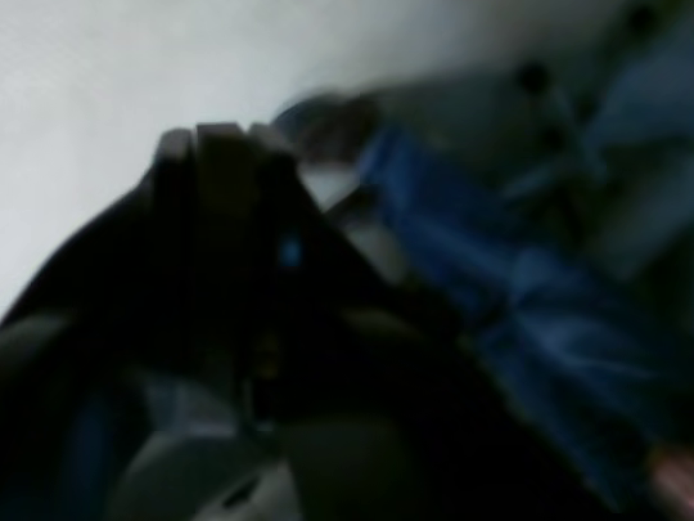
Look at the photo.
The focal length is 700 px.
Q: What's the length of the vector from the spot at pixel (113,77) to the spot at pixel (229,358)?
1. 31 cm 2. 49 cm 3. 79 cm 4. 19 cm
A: 3
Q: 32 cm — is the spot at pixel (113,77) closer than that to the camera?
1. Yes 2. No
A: 2
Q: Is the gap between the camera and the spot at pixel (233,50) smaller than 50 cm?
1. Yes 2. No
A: 2
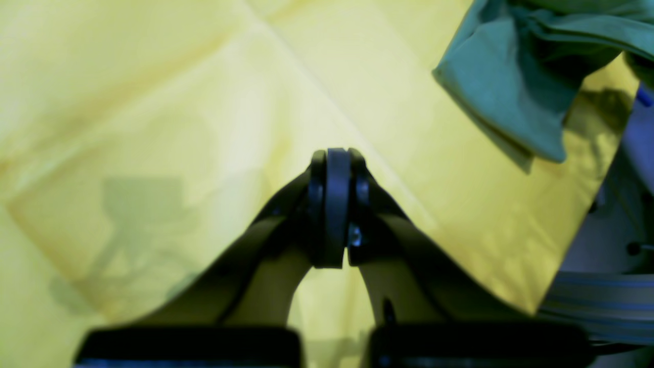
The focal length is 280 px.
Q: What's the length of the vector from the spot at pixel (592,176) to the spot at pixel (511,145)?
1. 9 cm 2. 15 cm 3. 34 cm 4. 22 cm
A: 2
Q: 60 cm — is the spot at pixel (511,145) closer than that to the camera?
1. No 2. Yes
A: 2
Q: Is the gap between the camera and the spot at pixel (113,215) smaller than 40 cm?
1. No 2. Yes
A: 2
